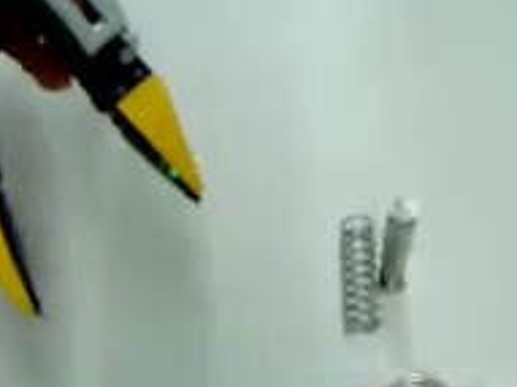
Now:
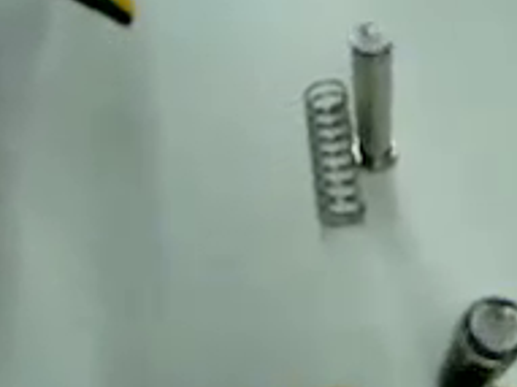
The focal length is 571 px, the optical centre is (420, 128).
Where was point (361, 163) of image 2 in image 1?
[379, 284]
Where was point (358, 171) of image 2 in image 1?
[377, 291]
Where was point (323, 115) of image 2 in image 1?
[354, 240]
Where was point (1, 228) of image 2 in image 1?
[72, 290]
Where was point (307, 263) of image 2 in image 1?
[329, 359]
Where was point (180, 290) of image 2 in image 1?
[227, 367]
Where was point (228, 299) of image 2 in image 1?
[266, 378]
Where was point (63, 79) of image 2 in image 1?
[130, 166]
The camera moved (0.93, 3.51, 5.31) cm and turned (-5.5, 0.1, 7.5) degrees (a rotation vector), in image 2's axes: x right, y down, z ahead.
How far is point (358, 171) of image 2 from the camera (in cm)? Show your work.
Match in image 1: (377, 291)
Lens distortion: too large to triangulate
Depth ≈ 19.6 cm
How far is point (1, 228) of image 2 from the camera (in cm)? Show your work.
Match in image 1: (72, 290)
Lens distortion: too large to triangulate
Depth ≈ 17.1 cm
